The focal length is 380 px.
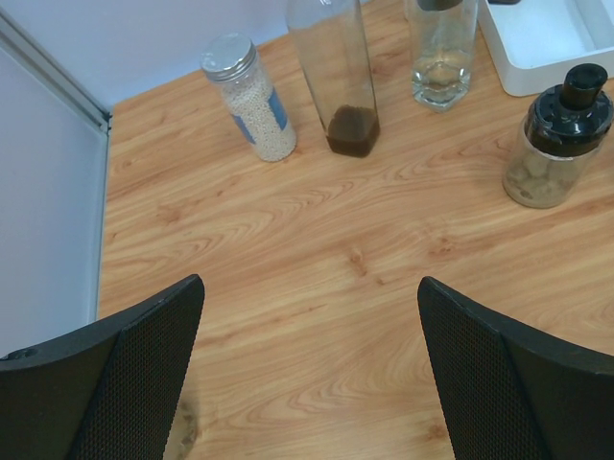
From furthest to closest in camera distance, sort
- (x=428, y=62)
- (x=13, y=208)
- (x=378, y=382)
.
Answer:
1. (x=13, y=208)
2. (x=428, y=62)
3. (x=378, y=382)

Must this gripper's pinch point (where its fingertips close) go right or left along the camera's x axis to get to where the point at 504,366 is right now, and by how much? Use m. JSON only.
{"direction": "right", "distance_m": 0.043}

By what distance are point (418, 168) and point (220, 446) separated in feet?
1.17

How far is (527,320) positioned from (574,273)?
0.205 feet

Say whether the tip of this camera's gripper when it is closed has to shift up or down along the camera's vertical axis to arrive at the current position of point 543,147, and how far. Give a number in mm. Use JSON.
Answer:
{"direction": "up", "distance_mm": 90}

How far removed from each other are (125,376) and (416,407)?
0.30 metres

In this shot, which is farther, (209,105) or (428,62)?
(209,105)

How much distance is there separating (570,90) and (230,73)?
290 mm

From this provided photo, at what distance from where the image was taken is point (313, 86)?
373mm

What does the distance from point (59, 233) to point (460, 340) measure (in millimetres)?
567

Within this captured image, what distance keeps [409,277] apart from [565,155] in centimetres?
17.0

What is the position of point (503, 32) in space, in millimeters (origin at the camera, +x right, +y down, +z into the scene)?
(245, -260, 478)

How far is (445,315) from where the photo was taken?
0.12m

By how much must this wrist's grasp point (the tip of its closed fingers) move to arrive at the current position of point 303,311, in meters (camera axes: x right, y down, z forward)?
(-0.009, 0.062, 0.240)

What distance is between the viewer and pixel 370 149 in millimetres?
450

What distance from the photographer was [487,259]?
362 mm

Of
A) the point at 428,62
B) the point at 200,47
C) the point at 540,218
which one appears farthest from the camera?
the point at 200,47

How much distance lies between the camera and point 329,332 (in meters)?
0.37

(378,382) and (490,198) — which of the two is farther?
(490,198)

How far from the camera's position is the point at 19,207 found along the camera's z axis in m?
0.47

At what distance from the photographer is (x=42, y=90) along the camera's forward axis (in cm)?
56.7

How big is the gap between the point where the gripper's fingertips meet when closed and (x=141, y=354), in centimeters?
7.0

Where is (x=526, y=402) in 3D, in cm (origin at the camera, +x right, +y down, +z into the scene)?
(4.2, 3.4, 7.4)

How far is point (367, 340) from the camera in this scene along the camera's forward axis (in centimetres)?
35.9

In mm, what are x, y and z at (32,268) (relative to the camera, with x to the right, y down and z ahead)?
(-347, 44, 456)

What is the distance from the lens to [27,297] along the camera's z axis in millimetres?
439

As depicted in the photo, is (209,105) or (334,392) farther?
(209,105)
